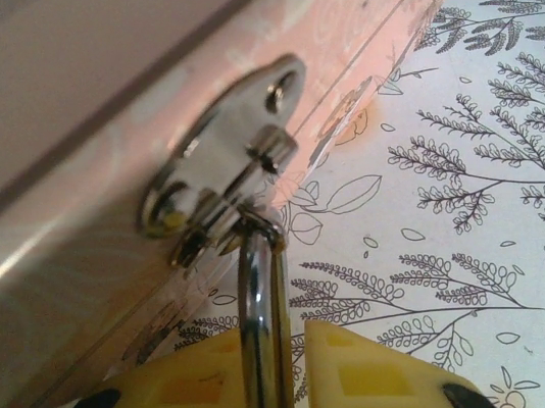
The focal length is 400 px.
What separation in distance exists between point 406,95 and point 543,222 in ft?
0.194

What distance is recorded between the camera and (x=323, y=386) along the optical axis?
0.064 metres

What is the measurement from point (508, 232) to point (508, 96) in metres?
0.052

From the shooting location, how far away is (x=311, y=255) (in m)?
0.113

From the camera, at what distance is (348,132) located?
0.129m

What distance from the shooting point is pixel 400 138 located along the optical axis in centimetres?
13.0

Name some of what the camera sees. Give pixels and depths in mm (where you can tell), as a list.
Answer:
- metal hasp (218, 182)
- pink tin (65, 156): 40 mm
- padlock (259, 304)

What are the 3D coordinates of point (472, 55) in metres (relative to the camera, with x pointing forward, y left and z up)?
(0.146, -0.074, 0.055)

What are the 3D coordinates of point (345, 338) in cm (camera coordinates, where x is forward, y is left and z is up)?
(8.2, -1.5, -2.7)

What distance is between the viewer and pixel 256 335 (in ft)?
0.199

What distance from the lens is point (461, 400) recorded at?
59 mm

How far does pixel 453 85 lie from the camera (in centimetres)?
14.0

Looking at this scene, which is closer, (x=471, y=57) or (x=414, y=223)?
(x=414, y=223)

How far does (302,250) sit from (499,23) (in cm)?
12.3

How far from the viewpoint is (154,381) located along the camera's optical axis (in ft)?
0.220

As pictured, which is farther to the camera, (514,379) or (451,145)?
(451,145)

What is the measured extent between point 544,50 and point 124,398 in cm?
17.8

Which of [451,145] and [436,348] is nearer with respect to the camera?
[436,348]
